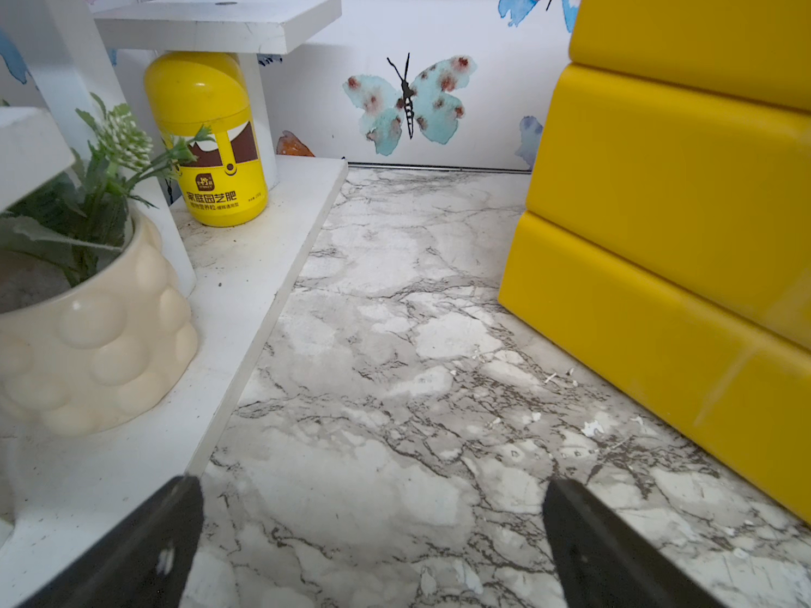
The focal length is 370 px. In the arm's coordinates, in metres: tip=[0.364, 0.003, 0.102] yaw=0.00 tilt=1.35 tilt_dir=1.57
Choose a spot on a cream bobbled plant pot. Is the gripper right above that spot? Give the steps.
Cream bobbled plant pot: pixel (80, 359)
Where the gripper would land: (371, 598)
Gap right in the image ≈ -0.132 m
Gap up in the image ≈ 0.068 m
Image right, in the arm's axes = (cos(yaw), sin(yaw)) = (cos(0.00), sin(0.00)) = (1.000, 0.000)
Image up, in the arm's axes = (-sin(yaw), cos(yaw)) = (0.000, 1.000)
Move = gap right × image right + gap up × image up = -0.132 × (1.000, 0.000) + 0.068 × (0.000, 1.000) = (-0.132, 0.068) m
Target = tip + move = (0.364, 0.003) + (-0.132, 0.068) = (0.232, 0.071) m
Distance to move = √((-0.132)² + 0.068²) = 0.148 m
Lined up (within 0.02 m)? 0.148 ≥ 0.02, so no
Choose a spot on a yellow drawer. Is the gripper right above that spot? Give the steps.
Yellow drawer: pixel (738, 195)
Where the gripper would land: (371, 598)
Gap right in the image ≈ 0.140 m
Gap up in the image ≈ 0.086 m
Image right, in the arm's axes = (cos(yaw), sin(yaw)) = (cos(0.00), sin(0.00)) = (1.000, 0.000)
Image up, in the arm's axes = (-sin(yaw), cos(yaw)) = (0.000, 1.000)
Move = gap right × image right + gap up × image up = 0.140 × (1.000, 0.000) + 0.086 × (0.000, 1.000) = (0.140, 0.086) m
Target = tip + move = (0.364, 0.003) + (0.140, 0.086) = (0.504, 0.089) m
Distance to move = √(0.140² + 0.086²) = 0.164 m
Lined up (within 0.02 m)? 0.164 ≥ 0.02, so no
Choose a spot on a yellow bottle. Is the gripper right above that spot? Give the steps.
Yellow bottle: pixel (193, 82)
Where the gripper would land: (371, 598)
Gap right in the image ≈ -0.125 m
Gap up in the image ≈ 0.244 m
Image right, in the arm's axes = (cos(yaw), sin(yaw)) = (cos(0.00), sin(0.00)) = (1.000, 0.000)
Image up, in the arm's axes = (-sin(yaw), cos(yaw)) = (0.000, 1.000)
Move = gap right × image right + gap up × image up = -0.125 × (1.000, 0.000) + 0.244 × (0.000, 1.000) = (-0.125, 0.244) m
Target = tip + move = (0.364, 0.003) + (-0.125, 0.244) = (0.239, 0.247) m
Distance to move = √((-0.125)² + 0.244²) = 0.274 m
Lined up (within 0.02 m)? 0.274 ≥ 0.02, so no
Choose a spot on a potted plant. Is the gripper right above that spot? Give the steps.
Potted plant: pixel (51, 304)
Where the gripper would land: (371, 598)
Gap right in the image ≈ -0.131 m
Gap up in the image ≈ 0.071 m
Image right, in the arm's axes = (cos(yaw), sin(yaw)) = (cos(0.00), sin(0.00)) = (1.000, 0.000)
Image up, in the arm's axes = (-sin(yaw), cos(yaw)) = (0.000, 1.000)
Move = gap right × image right + gap up × image up = -0.131 × (1.000, 0.000) + 0.071 × (0.000, 1.000) = (-0.131, 0.071) m
Target = tip + move = (0.364, 0.003) + (-0.131, 0.071) = (0.233, 0.074) m
Distance to move = √((-0.131)² + 0.071²) = 0.149 m
Lined up (within 0.02 m)? 0.149 ≥ 0.02, so no
